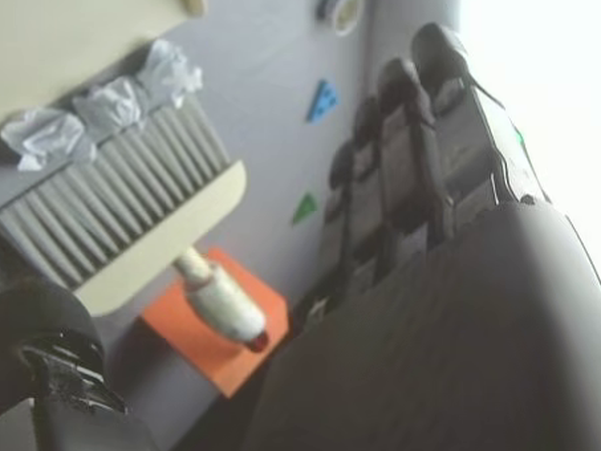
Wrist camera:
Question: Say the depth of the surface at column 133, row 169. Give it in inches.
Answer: 11.7 in, roughly.

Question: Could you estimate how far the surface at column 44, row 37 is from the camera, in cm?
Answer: The camera is 22.1 cm from the surface at column 44, row 37.

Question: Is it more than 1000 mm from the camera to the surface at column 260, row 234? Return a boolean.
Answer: false

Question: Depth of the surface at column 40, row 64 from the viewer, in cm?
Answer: About 22.8 cm.

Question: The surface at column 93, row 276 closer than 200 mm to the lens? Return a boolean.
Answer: false

